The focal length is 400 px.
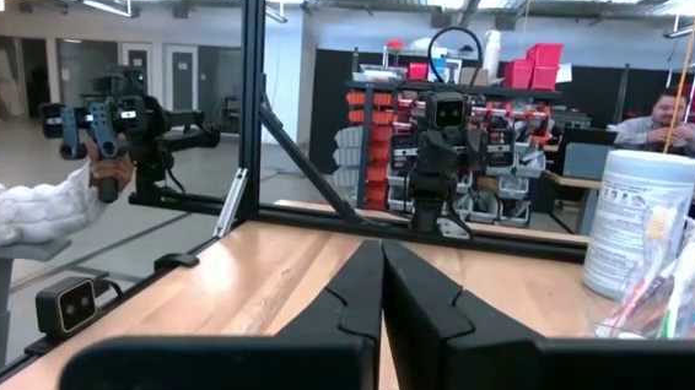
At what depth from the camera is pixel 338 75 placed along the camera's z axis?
4.292 meters

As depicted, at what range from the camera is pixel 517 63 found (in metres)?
2.149

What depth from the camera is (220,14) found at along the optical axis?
4718mm

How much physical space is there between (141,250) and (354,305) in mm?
3021

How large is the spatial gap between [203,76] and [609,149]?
4.345 m

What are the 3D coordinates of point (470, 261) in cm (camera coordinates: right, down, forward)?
(21.1, 11.5, 68.4)

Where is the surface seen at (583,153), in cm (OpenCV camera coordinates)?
(129.4, -22.6, 217.2)

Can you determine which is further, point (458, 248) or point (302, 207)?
point (302, 207)

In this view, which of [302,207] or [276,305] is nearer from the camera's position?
[276,305]

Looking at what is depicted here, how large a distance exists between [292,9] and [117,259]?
3530mm

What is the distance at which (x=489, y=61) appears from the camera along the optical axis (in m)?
2.318

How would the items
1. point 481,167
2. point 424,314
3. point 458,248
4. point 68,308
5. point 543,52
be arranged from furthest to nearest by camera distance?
point 543,52 → point 458,248 → point 481,167 → point 68,308 → point 424,314

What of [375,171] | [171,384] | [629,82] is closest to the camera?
[171,384]

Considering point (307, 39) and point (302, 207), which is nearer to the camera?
point (302, 207)

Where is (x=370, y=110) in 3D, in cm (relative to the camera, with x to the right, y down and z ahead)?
(15.2, -56.8, 266.9)

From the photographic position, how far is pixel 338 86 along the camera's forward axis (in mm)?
4292

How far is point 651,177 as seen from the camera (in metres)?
0.533

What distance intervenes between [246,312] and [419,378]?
1.434ft

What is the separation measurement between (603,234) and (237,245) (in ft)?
1.882

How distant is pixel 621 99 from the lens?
407.5 centimetres

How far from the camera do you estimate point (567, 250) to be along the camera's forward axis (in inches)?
28.48

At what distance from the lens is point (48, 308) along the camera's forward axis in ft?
1.257

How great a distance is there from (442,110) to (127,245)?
9.215 ft
